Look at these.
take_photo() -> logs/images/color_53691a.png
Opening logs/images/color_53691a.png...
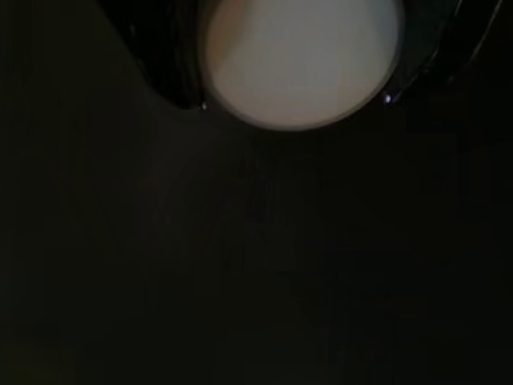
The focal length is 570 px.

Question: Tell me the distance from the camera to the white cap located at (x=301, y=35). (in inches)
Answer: Roughly 3.3 inches from the viewpoint.

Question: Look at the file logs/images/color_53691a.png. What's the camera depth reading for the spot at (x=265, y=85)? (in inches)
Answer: Somewhere near 3.4 inches.

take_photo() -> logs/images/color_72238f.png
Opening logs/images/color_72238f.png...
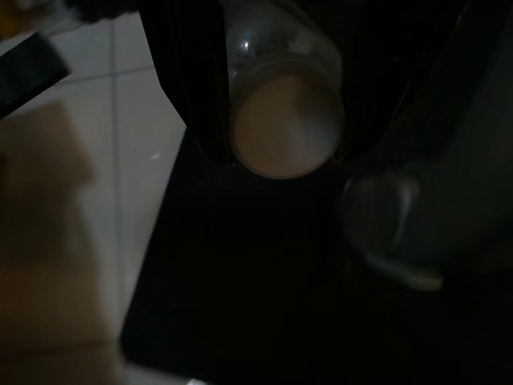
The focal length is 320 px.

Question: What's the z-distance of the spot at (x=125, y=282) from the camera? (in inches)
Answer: Maybe 22.1 inches.

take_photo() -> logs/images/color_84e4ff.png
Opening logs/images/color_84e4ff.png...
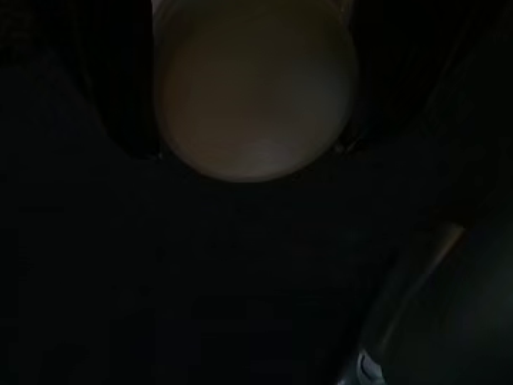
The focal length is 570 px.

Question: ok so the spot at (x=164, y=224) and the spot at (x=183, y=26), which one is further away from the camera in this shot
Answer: The spot at (x=164, y=224) lies farther out.

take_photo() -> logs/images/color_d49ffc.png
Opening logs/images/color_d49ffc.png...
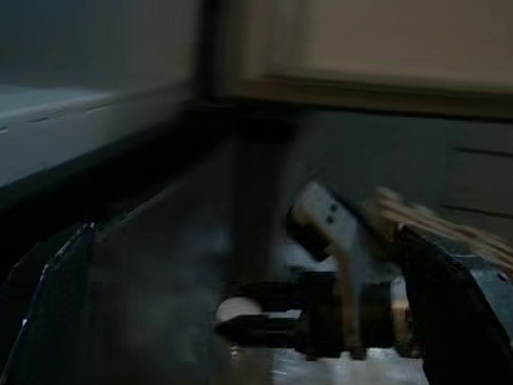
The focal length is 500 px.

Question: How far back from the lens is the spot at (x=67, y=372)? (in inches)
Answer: 3.2 inches.

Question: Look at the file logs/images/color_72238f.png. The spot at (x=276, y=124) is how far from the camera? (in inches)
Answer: Somewhere near 3.4 inches.

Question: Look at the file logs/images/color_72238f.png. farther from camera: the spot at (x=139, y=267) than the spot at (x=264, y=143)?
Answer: yes

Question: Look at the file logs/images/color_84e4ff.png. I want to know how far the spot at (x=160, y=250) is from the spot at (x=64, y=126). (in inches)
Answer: 8.3 inches

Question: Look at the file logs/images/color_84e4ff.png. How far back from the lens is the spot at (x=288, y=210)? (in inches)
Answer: Roughly 24.8 inches.

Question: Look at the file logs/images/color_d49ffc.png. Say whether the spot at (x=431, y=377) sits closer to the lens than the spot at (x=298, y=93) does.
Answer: yes

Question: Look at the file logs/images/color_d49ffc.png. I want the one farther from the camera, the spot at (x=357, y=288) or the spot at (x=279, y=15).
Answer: It would be the spot at (x=279, y=15).

